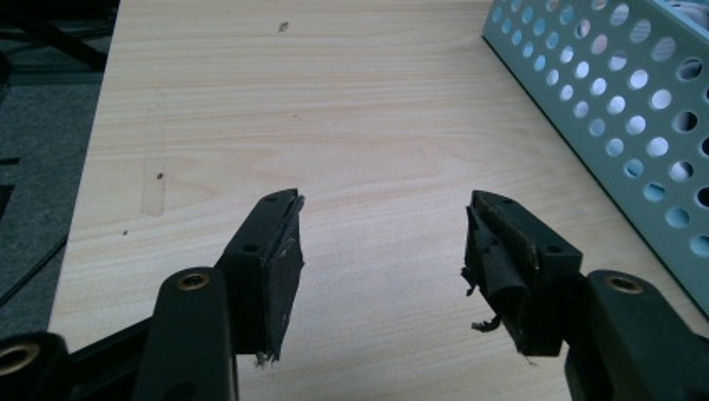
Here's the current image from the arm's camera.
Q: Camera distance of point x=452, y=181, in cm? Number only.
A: 19.6
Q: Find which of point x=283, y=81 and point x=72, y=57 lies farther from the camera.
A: point x=72, y=57
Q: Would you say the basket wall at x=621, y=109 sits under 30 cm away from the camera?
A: yep
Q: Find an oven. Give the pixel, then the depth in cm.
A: no oven in view
